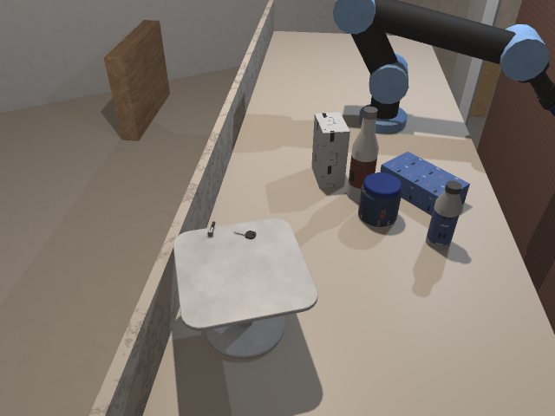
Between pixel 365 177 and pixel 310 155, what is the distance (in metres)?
0.25

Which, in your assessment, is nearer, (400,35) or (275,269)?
(275,269)

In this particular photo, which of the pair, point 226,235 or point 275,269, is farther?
point 226,235

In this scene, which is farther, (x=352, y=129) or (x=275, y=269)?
(x=352, y=129)

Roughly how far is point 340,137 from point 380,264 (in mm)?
318

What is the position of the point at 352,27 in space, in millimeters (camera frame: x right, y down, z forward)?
(198, -477, 1263)

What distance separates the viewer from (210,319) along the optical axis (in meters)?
0.69

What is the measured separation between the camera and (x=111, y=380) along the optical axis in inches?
24.90

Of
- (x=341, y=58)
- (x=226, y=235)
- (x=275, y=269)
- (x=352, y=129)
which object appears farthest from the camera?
(x=341, y=58)

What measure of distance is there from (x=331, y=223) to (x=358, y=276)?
0.17m

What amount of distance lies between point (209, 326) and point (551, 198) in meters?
1.41

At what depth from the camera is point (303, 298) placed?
2.374 feet

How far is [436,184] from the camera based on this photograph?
1118 millimetres

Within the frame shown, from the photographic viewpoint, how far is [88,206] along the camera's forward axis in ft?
8.72

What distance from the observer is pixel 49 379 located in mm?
1819

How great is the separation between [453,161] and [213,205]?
66.3cm

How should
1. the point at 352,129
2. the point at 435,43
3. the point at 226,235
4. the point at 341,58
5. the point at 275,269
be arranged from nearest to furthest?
the point at 275,269, the point at 226,235, the point at 435,43, the point at 352,129, the point at 341,58

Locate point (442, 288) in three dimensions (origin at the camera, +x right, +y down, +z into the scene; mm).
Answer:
(325, 158, 942)

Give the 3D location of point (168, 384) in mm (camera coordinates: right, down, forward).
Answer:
(-176, 286, 775)

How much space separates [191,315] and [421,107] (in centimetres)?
115.3

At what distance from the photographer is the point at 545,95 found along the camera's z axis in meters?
1.30

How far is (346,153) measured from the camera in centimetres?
115.1

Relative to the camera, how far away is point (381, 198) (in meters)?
1.04
